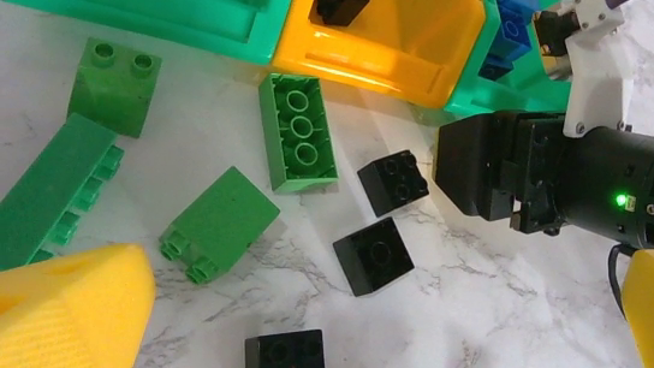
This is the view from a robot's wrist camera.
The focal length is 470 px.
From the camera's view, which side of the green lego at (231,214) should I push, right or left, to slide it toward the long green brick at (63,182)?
right

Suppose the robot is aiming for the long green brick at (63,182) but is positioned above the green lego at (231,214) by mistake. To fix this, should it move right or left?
left

